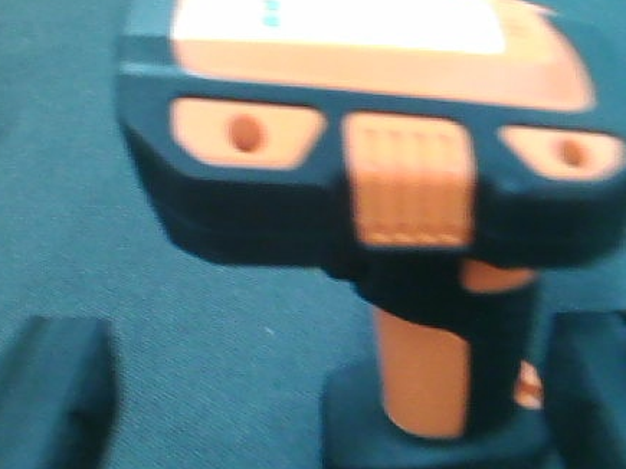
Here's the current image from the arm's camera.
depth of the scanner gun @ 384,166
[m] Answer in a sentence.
Its depth is about 0.13 m.
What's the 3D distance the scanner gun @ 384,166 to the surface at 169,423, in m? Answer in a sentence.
My estimate is 0.19 m.
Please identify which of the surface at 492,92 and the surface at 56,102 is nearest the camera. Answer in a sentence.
The surface at 492,92 is closest.
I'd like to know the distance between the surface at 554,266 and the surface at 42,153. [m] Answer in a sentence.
The distance is about 0.33 m.
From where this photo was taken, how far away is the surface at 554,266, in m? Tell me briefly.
Close to 0.14 m.
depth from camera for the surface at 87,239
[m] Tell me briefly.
0.36 m from the camera.
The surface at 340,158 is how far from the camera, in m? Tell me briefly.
Close to 0.13 m.
